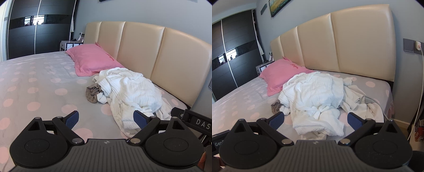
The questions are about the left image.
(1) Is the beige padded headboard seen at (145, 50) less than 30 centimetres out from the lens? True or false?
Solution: False
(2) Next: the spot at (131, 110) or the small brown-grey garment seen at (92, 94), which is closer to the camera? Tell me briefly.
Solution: The spot at (131, 110) is closer.
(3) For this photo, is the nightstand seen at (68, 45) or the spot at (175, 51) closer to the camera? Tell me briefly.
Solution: The spot at (175, 51) is the nearer one.
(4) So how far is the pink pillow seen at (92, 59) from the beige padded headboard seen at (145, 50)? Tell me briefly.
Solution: They're about 45.5 centimetres apart.
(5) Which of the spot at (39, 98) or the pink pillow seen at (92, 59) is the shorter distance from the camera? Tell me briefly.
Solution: It's the spot at (39, 98).
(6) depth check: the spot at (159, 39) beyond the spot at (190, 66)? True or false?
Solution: True
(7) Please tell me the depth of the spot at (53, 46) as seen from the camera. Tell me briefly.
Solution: 166.6 centimetres or so.
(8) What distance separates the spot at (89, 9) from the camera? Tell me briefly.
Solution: It's about 130.5 centimetres away.
